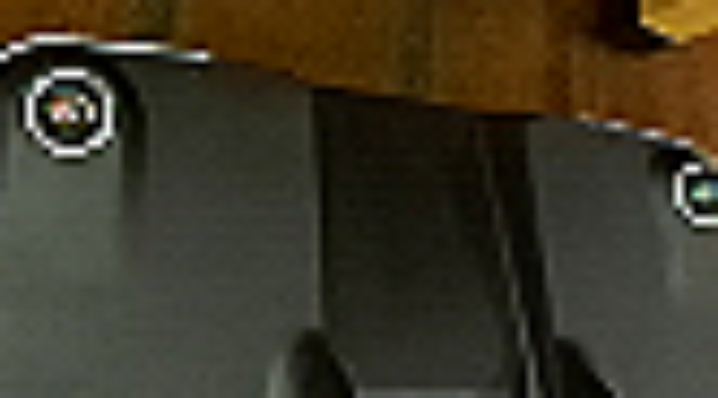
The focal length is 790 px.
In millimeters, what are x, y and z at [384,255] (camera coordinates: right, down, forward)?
(17, 40, 584)

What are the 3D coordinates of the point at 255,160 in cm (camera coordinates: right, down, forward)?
(-6.9, -2.6, 51.6)

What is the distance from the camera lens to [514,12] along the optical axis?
41.65 inches

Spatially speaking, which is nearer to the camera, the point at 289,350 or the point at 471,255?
the point at 289,350

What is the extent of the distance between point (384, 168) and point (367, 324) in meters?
0.124

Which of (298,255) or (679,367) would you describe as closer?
(298,255)

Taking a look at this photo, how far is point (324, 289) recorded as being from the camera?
1.707ft

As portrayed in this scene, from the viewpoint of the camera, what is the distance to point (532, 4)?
107.6 cm

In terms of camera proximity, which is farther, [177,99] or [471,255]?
[471,255]

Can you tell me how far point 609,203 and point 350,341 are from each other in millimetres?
253

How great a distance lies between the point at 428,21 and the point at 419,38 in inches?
1.11

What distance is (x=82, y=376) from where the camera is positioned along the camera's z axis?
17.35 inches

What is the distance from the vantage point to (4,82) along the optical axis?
0.451 meters

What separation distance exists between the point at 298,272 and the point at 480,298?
16.1 centimetres

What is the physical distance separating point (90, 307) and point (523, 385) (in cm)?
32.2

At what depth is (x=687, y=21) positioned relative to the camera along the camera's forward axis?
41.71 inches

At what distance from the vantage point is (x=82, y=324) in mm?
446

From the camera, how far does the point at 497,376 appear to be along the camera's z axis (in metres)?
0.596

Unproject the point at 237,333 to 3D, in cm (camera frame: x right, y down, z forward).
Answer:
(-7.5, 8.2, 48.5)

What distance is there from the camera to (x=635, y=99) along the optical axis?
114.9cm

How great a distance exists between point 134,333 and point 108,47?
0.597 feet
